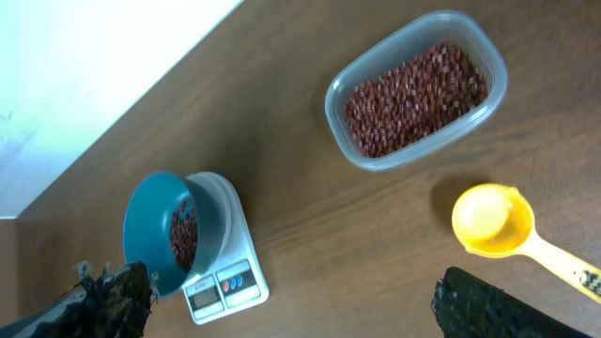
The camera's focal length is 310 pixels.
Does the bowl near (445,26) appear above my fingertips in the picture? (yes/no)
yes
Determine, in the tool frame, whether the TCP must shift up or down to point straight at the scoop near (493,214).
down
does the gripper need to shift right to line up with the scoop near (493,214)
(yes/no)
yes
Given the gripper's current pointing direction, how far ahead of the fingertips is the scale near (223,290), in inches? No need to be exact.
10
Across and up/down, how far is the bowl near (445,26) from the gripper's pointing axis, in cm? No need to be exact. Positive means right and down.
+14, -7
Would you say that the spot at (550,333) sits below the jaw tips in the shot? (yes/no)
yes
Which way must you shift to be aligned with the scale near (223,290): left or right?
left
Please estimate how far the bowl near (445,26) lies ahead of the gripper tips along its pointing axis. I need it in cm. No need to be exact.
24
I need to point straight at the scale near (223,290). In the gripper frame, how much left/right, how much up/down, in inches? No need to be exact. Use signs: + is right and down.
-4, +11
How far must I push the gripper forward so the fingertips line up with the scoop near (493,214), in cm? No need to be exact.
17
